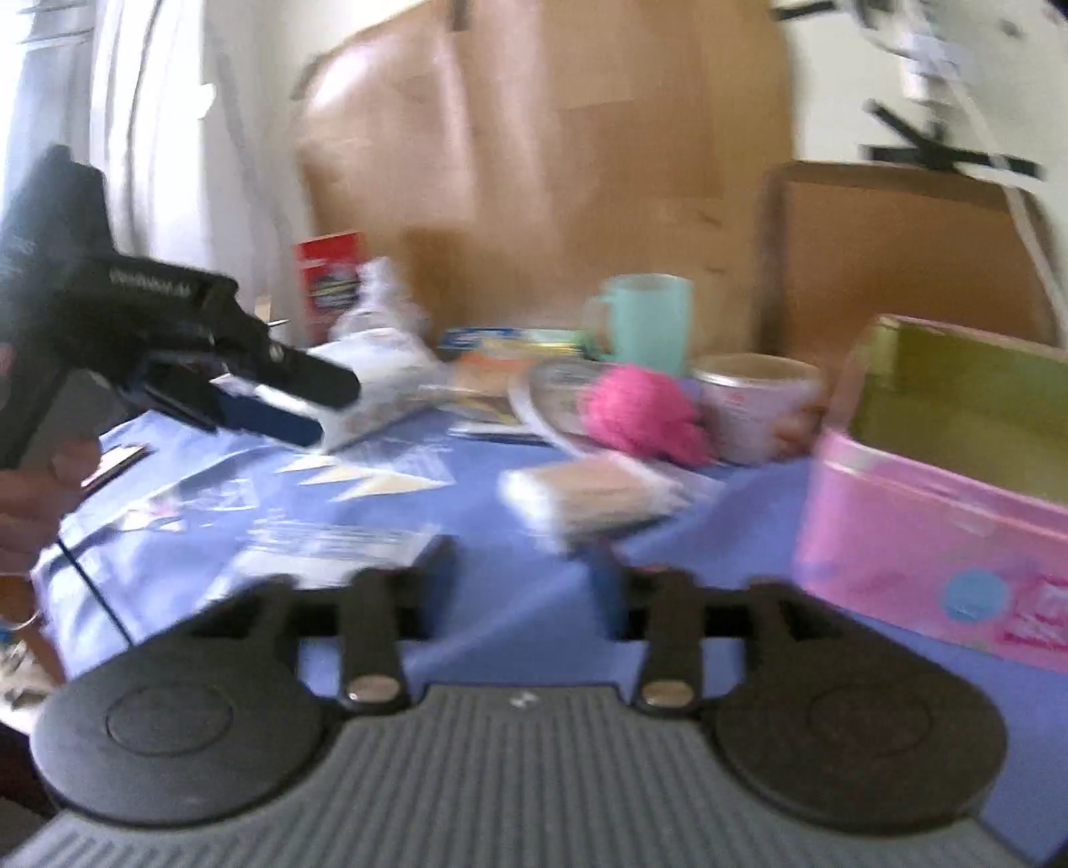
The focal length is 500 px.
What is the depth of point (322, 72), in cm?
64.0
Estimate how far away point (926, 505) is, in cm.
12.7
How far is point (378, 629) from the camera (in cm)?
7.1
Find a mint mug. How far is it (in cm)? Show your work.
Position in the image: (648, 324)
Edge pixels: (607, 318), (691, 327)
Size in the image = √((691 − 607)² + (327 − 318)²) = 84 px
True size ≈ 8.5 cm
Distance from the camera = focal length × true size ÷ size in the image = 500 × 8.5 ÷ 84 = 50.6 cm
